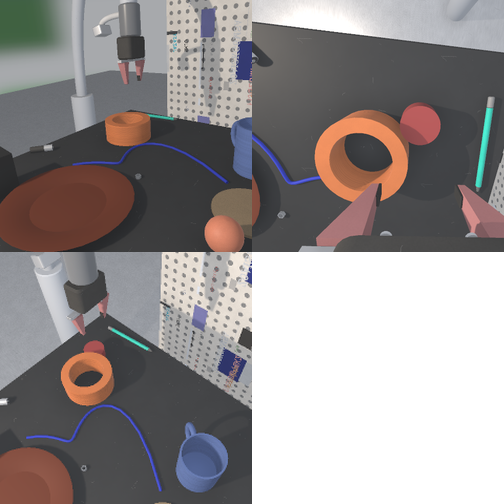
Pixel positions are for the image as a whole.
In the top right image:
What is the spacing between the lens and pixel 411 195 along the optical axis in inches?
10.74

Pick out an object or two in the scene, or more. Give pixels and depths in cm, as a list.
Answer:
- cylinder (420,124): 21.1 cm
- pen (484,142): 22.1 cm
- nut (281,214): 32.2 cm

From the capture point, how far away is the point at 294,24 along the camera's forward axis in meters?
0.923

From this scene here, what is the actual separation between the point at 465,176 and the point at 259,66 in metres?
0.320

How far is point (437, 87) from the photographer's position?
22.4 cm

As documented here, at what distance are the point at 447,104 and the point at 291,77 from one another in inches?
8.25

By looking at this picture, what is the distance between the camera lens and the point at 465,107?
223mm

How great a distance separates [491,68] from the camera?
0.669 ft

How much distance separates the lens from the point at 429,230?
28.4cm

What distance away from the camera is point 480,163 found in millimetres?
231

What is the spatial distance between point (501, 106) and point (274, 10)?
3.535ft

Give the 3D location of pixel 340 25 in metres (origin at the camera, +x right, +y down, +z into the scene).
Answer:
(-0.164, -0.469, 0.879)

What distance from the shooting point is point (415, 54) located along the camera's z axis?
0.219 meters

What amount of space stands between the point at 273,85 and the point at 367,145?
0.149 m

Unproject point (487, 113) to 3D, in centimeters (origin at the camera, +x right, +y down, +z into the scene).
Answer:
(14.1, -1.6, 21.2)
